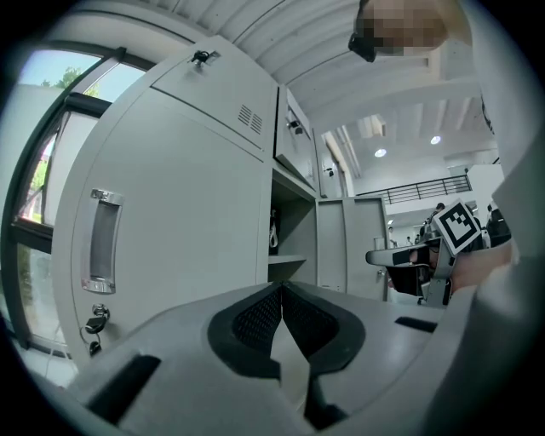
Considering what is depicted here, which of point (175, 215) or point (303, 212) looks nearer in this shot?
point (175, 215)

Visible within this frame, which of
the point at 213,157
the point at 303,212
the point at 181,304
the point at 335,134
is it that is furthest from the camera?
the point at 335,134

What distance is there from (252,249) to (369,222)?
41.5 cm

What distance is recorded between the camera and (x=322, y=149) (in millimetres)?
629

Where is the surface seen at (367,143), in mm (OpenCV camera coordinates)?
(3659, -2946, 4015)

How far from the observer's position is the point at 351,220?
414mm

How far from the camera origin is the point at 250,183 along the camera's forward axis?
23.8 centimetres

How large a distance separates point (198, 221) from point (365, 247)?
0.482 metres

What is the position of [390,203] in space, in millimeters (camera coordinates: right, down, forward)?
(4957, -634, 4407)

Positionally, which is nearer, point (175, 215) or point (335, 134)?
point (175, 215)

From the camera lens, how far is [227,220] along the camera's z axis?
194mm

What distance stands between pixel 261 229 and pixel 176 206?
150mm

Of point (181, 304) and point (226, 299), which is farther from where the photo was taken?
point (181, 304)

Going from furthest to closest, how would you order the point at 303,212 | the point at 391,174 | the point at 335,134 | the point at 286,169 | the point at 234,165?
the point at 391,174, the point at 335,134, the point at 303,212, the point at 286,169, the point at 234,165

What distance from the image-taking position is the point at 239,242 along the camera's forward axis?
8.07 inches

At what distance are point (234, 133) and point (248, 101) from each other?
135mm

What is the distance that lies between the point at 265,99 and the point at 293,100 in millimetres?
218

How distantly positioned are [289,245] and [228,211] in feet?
1.239

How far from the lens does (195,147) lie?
16.1 cm

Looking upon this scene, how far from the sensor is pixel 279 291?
0.321ft

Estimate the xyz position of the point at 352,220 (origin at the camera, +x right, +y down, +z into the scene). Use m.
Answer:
(0.275, 0.008, 0.413)

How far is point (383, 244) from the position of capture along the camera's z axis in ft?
1.196

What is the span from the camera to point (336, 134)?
12.235ft
